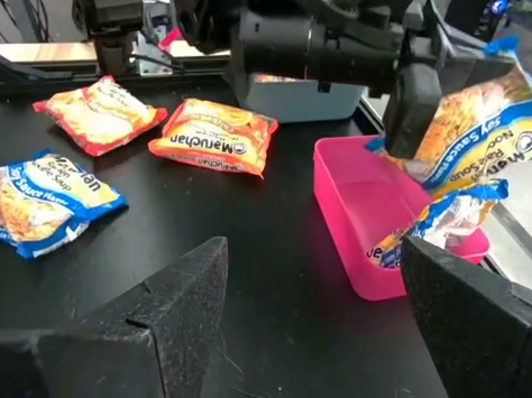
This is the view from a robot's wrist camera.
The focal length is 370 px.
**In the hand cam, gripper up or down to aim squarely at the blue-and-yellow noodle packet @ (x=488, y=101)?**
Looks like up.

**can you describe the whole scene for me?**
several maruchan noodle packets, some orange and some blue and yellow, are spread around a black tabletop, with a pink bin on the right. a black robot arm is reaching in from the top and holding a blue and yellow packet near the bin. dark gripper fingers show at the bottom, and there's a grey bin near the back.

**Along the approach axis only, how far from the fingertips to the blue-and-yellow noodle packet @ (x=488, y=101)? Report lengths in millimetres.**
About 182 mm along the axis.

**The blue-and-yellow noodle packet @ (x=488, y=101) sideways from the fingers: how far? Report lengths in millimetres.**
Close to 138 mm right.

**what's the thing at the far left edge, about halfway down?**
a blue and yellow noodle packet

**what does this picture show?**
a robot arm holding a noodle packet by a pink bin, with more packets lying on a black table.

